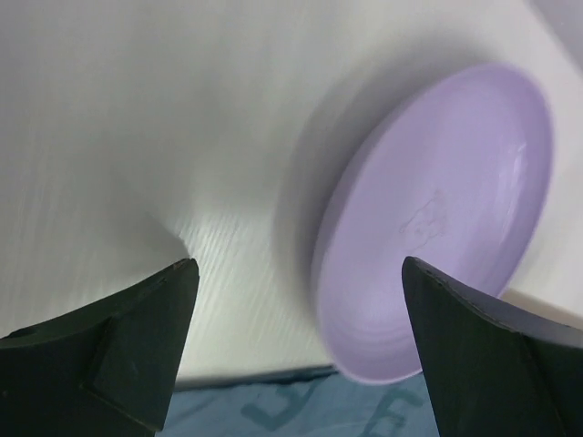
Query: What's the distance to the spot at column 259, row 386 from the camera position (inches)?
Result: 7.9
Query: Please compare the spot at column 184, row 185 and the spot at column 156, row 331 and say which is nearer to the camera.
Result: spot at column 156, row 331
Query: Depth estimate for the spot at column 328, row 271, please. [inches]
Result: 7.7
